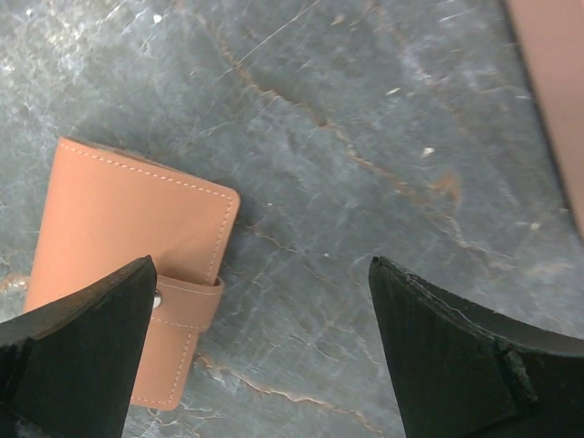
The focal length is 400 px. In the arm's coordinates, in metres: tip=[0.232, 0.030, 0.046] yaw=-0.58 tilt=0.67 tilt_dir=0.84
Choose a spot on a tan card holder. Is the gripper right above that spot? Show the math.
Tan card holder: pixel (131, 209)
Going straight down, the gripper lands at: (252, 237)
Gap right in the image ≈ -0.049 m
Gap up in the image ≈ 0.019 m
Image right, in the arm's axes = (cos(yaw), sin(yaw)) = (cos(-0.58), sin(-0.58)) = (0.836, -0.548)
Image up, in the arm's axes = (-sin(yaw), cos(yaw)) = (0.548, 0.836)
Move = gap right · image right + gap up · image up = -0.049 · (0.836, -0.548) + 0.019 · (0.548, 0.836) = (-0.031, 0.043) m
New position = tip + move = (0.232, 0.030) + (-0.031, 0.043) = (0.201, 0.073) m
Length of the move = √((-0.031)² + 0.043²) = 0.053 m
Lined up (within 0.02 m)? 0.053 ≥ 0.02, so no
